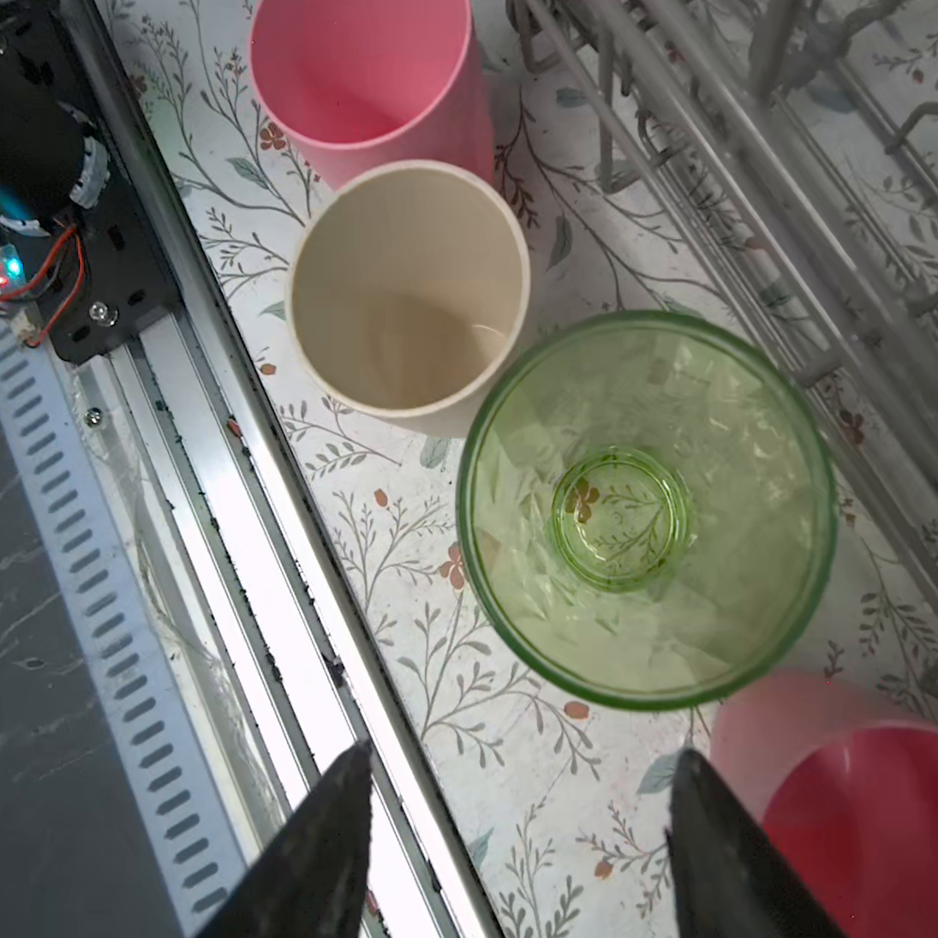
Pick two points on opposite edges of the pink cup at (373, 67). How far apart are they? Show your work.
Real size ≈ 8.2 cm
Edges: (251, 73), (481, 62)
Size in the image = √((481 − 251)² + (73 − 62)²) = 230 px
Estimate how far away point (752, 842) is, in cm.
7.2
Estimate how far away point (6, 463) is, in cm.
30.7
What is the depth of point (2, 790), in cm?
28.3
